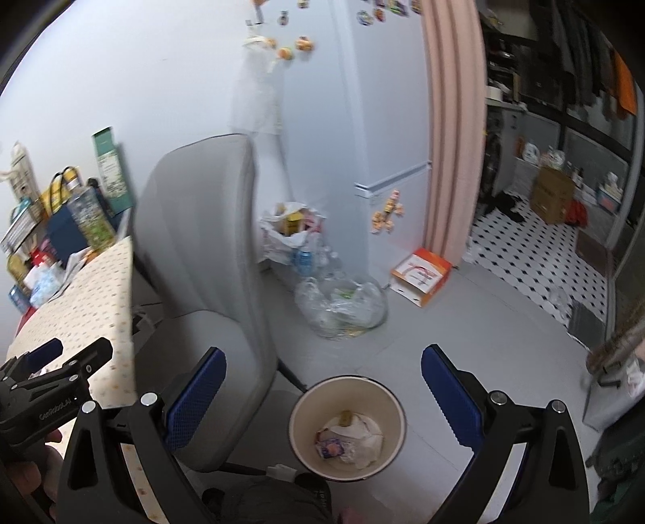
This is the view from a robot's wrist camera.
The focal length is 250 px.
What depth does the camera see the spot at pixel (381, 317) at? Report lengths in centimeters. About 95.4 centimeters.
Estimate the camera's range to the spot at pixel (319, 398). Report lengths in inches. About 21.2 inches.
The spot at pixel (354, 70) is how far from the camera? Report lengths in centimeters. I'd estimate 52.4 centimeters.
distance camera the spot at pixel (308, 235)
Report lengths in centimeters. The depth is 107.0 centimeters.
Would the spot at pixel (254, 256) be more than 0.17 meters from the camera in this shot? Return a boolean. True
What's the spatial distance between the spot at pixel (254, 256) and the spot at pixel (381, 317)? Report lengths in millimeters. I get 684 millimeters.
